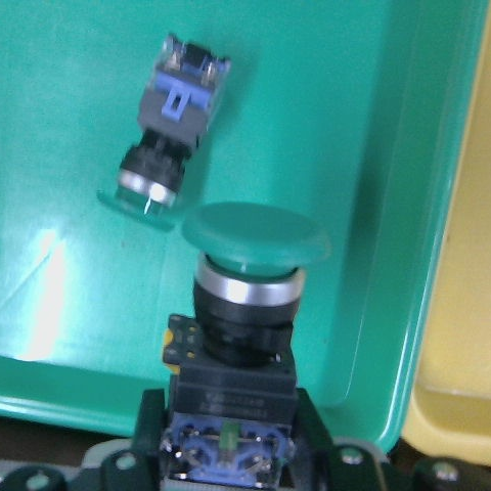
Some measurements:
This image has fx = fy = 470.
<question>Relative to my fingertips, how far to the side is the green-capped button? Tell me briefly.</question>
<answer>0.6 cm right, approximately.</answer>
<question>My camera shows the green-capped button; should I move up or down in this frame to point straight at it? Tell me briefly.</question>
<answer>Up, in the image.</answer>
